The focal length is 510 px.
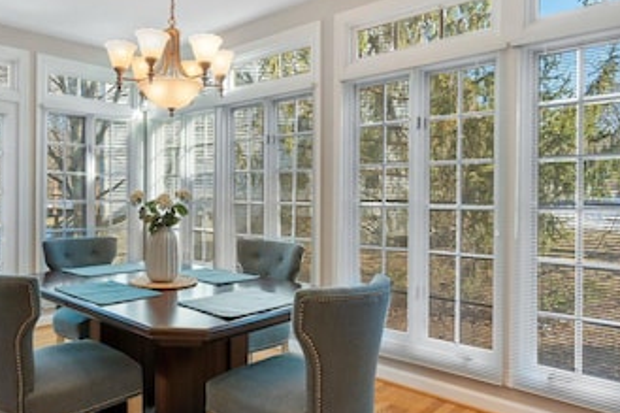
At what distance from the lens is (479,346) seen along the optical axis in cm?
322

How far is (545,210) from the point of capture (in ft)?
9.84

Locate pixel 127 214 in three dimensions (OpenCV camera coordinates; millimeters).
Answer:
(-1892, 74, 4959)

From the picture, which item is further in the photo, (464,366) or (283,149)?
(283,149)

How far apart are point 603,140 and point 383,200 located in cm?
128

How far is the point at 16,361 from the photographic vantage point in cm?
181

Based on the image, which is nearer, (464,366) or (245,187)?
(464,366)

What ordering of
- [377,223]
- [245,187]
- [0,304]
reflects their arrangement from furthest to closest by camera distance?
[245,187] > [377,223] > [0,304]

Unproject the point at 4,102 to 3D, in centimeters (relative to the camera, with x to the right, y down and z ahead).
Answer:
(-263, -89, 397)

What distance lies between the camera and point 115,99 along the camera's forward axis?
4835 millimetres

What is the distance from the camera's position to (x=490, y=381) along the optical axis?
3116mm

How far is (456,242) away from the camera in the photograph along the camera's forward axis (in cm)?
331

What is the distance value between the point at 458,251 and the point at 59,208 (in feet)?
11.2

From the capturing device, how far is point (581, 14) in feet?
9.23

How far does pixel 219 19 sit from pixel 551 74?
2535mm

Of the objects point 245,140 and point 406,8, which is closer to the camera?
point 406,8

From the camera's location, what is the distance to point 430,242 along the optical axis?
343 cm

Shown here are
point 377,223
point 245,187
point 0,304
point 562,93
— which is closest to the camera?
point 0,304

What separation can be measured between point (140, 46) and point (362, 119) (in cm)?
182

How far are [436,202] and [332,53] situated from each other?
130cm

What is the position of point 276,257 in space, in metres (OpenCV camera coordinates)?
(-0.24, 0.32, 3.21)

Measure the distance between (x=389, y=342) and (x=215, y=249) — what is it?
1.72 m

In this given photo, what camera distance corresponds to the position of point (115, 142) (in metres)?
4.85
